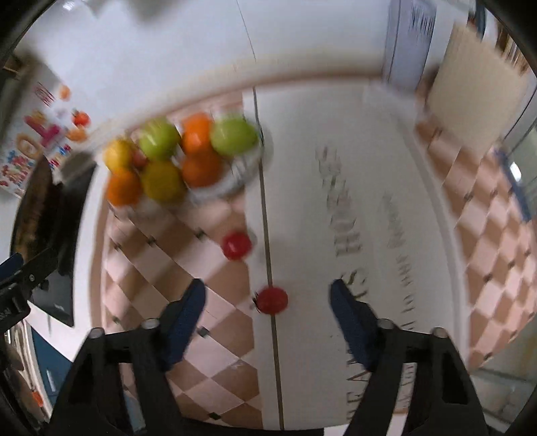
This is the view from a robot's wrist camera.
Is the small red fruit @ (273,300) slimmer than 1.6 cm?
No
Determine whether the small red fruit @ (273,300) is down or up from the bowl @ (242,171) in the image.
down
